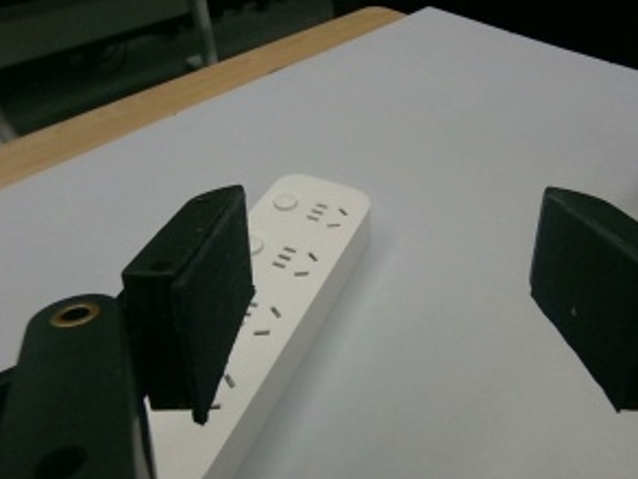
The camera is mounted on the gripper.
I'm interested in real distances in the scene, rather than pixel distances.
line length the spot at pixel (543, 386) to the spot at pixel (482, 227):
122 mm
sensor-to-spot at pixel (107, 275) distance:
308 mm
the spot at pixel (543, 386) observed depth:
236 mm
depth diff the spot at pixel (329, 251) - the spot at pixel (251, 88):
-212 mm
